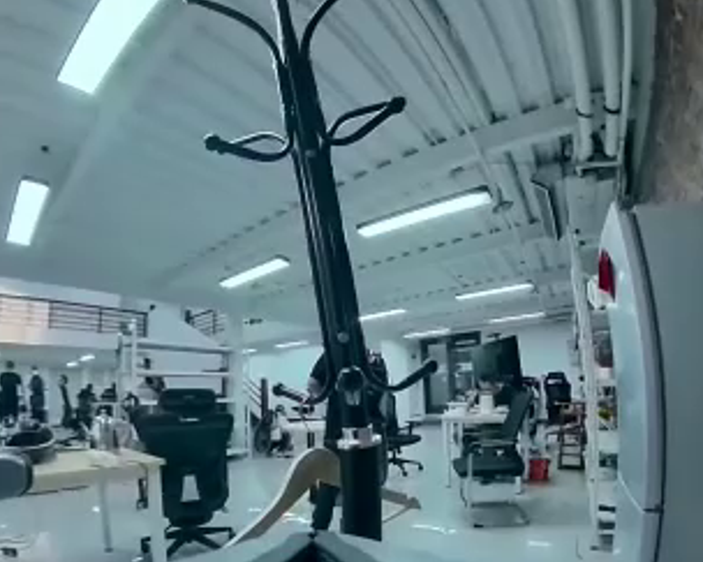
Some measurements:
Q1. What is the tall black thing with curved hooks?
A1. A coat rack

Q2. Can you tell me whether point [348, 313] or point [424, 142] is closer to the camera?
A2. Point [348, 313]

Q3. Could you estimate how far the rack seen at [322, 220] is from the camera? Measure in metres.
A3. 0.43 meters

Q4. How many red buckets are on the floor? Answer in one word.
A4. One

Q5. Let me know the depth of point [232, 49]. Measure in metres.
A5. 1.79 meters

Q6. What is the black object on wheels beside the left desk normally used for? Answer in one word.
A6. Sitting

